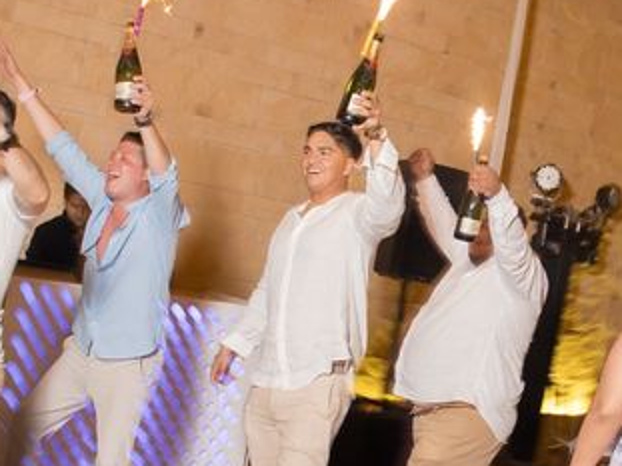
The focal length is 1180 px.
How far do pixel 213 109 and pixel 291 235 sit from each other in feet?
8.52

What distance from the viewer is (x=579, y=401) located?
27.9ft

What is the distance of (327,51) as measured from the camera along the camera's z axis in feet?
22.6

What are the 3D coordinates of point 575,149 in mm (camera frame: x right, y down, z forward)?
(1861, -598, 8288)

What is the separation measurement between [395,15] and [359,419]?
2.51 meters

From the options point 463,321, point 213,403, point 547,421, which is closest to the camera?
point 463,321

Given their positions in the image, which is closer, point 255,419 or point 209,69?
point 255,419

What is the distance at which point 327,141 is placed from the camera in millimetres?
4036

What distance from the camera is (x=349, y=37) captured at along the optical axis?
22.8 ft

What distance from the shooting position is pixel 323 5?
6.84 metres

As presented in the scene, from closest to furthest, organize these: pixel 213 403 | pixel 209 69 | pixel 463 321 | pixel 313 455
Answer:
pixel 313 455 → pixel 463 321 → pixel 213 403 → pixel 209 69

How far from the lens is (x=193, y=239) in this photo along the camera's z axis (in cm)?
656

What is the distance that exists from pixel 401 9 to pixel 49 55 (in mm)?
2186

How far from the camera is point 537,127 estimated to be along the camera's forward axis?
802cm

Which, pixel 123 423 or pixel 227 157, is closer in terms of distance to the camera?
pixel 123 423

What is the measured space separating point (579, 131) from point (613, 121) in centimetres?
38

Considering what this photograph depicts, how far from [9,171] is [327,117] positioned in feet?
12.5

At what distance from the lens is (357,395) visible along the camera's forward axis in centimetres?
671

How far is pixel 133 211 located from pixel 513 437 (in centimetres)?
454

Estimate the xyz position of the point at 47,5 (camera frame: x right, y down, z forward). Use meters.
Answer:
(-1.27, -1.10, 6.03)

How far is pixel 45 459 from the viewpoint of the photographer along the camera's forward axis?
16.8 feet

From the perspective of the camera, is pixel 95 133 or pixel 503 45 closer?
pixel 95 133

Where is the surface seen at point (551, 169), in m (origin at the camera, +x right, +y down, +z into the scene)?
(1.57, -0.42, 7.69)
